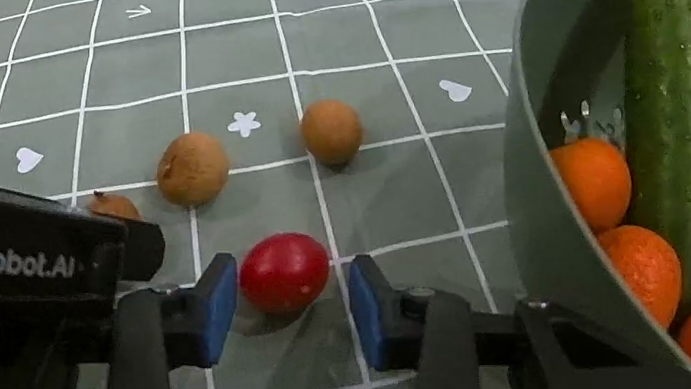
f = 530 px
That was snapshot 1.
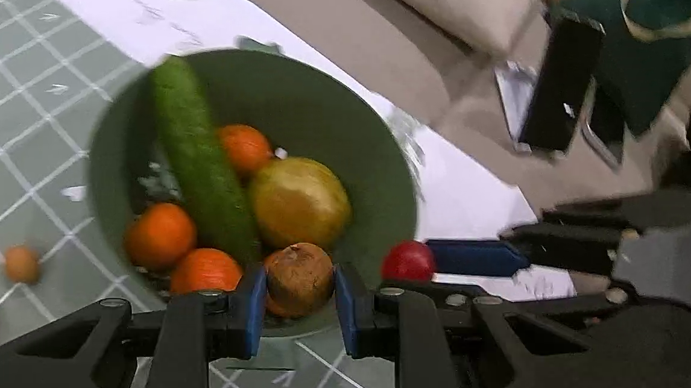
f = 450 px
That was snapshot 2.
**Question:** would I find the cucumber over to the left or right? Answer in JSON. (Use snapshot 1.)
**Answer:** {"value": "right"}

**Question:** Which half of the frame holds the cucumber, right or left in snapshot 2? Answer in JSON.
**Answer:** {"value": "left"}

